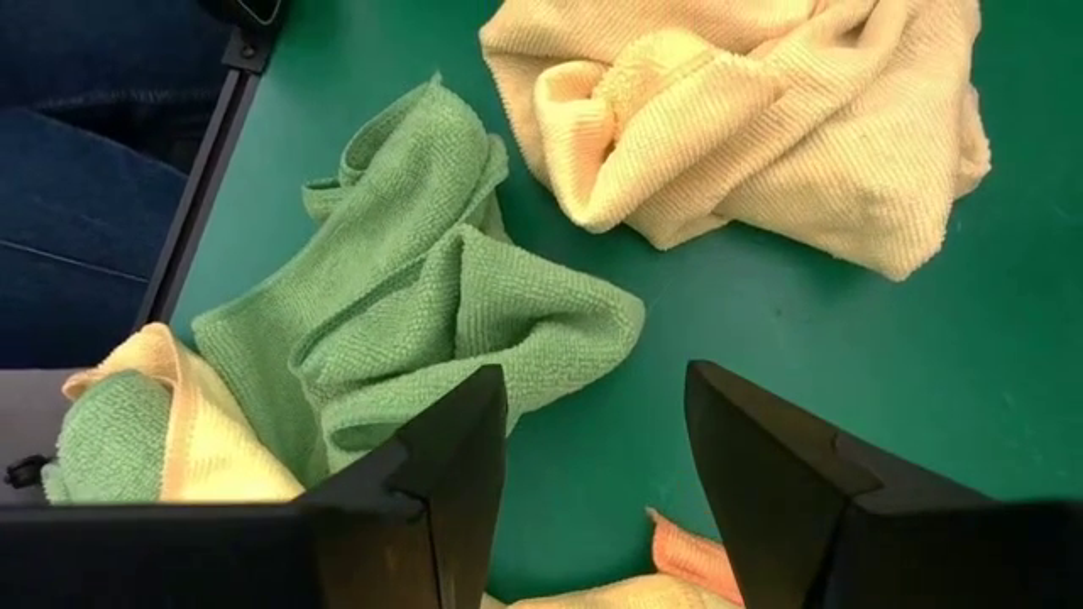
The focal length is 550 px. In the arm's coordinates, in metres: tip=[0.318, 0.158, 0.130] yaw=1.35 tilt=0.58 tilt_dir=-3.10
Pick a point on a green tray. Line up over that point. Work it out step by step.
Green tray: at (813, 339)
Going straight down, the gripper lands at: (613, 406)
Gap right in the picture ≈ 0.083 m
Gap up in the picture ≈ 0.027 m
Picture right, in the arm's axes = (cos(yaw), sin(yaw)) = (cos(1.35), sin(1.35)) = (0.219, 0.976)
Picture up, in the arm's axes = (-sin(yaw), cos(yaw)) = (-0.976, 0.219)
Move = gap right * picture right + gap up * picture up = 0.083 * (0.219, 0.976) + 0.027 * (-0.976, 0.219) = (-0.008, 0.087) m
Goal = tip + move = (0.318, 0.158) + (-0.008, 0.087) = (0.310, 0.245) m
Distance to move = sqrt((-0.008)^2 + 0.087^2) = 0.087 m
Lined up before the move (within 0.02 m)? 0.087 >= 0.02, so no
